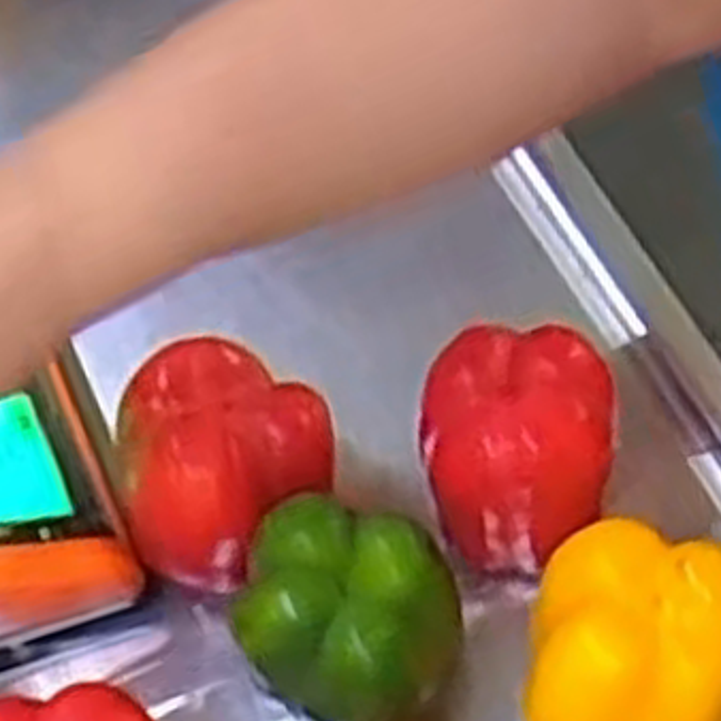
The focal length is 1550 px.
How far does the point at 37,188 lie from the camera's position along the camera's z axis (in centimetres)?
43.5

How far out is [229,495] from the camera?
56.3cm

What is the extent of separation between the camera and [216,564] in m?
0.594

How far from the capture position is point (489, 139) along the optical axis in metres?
0.490

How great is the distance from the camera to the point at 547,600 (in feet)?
1.798

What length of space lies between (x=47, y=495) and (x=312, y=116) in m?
0.220

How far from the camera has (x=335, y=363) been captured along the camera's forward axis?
0.680m

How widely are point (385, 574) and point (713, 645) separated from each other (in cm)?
11.5

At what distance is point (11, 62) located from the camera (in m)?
0.953

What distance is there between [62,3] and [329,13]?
0.542m

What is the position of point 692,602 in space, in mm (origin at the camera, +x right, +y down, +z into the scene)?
(112, 81, 512)

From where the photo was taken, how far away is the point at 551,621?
544mm

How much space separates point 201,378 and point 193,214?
0.454ft

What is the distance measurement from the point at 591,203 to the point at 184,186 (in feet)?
0.927

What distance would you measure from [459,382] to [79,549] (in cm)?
15.4

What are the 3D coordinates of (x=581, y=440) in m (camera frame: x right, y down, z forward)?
(0.079, 0.028, 0.551)

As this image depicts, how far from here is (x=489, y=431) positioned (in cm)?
54.0

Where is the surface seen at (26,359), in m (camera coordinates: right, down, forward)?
(-0.093, 0.000, 0.448)
